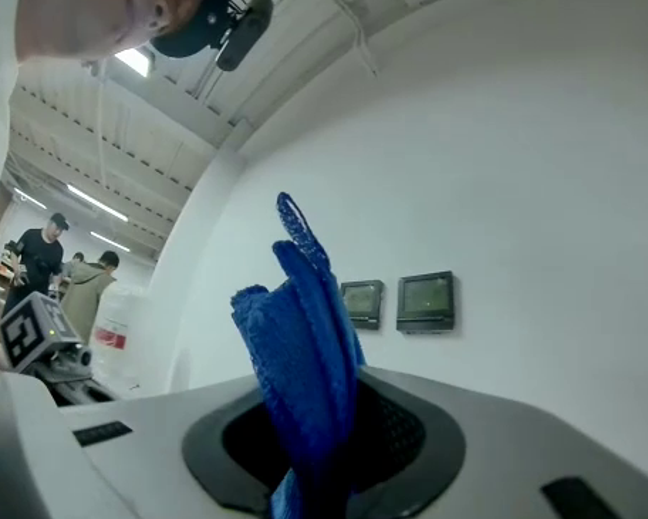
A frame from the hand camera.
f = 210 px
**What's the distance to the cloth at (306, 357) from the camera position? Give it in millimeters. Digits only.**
73

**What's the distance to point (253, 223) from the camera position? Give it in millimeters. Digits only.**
935

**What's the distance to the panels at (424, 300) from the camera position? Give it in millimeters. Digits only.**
298

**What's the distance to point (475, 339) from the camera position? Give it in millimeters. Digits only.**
228

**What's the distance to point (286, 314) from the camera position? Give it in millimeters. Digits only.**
77

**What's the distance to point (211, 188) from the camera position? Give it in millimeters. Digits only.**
1479

